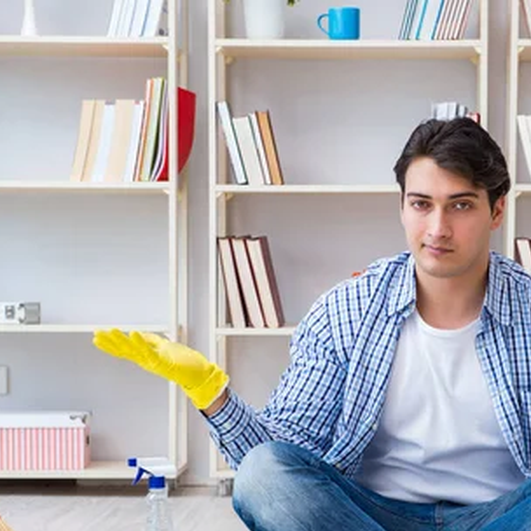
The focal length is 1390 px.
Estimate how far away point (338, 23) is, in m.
4.000
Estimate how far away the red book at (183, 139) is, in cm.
404.7
